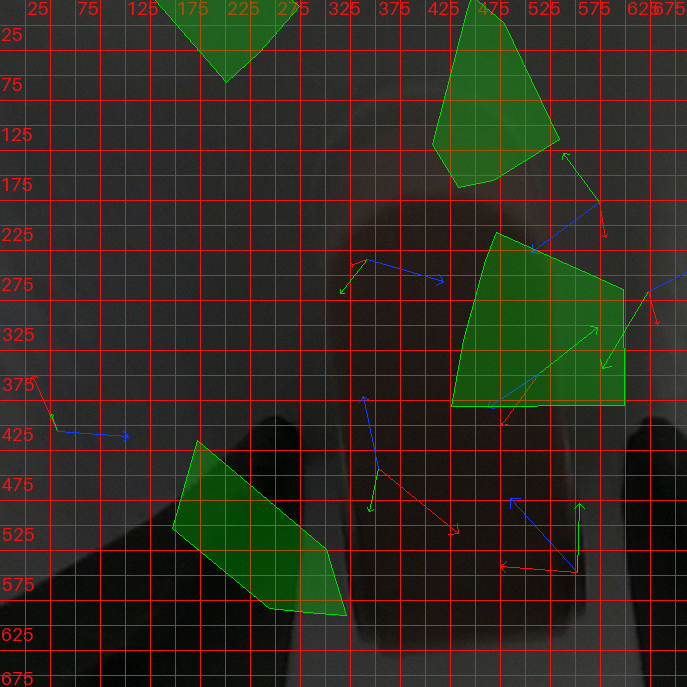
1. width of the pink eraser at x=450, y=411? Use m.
0.023
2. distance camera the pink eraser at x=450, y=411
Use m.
0.119
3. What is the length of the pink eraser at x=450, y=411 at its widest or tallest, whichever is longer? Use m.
0.063
